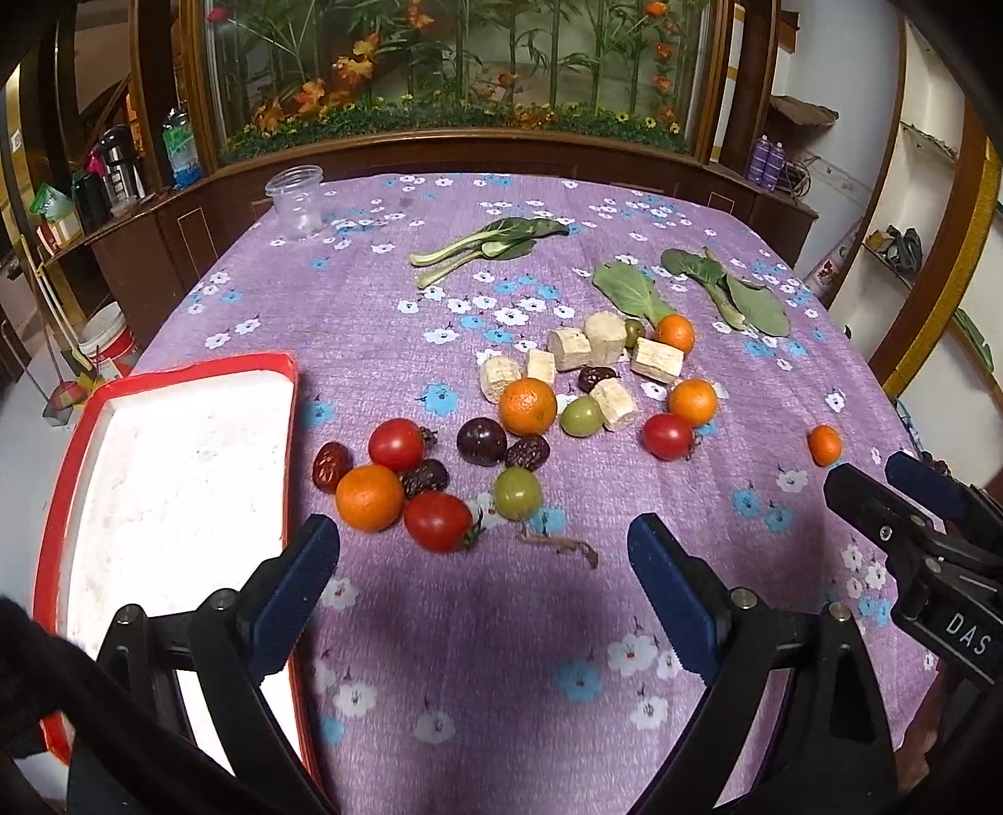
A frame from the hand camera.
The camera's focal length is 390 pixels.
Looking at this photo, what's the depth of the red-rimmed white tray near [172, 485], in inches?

8 in

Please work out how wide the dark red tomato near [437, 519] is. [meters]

0.03 m

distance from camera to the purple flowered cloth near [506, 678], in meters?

0.15 m

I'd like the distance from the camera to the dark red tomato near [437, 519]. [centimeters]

18 cm

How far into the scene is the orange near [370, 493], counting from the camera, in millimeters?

183 mm

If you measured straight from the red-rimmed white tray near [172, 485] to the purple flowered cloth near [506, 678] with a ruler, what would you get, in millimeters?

236 mm

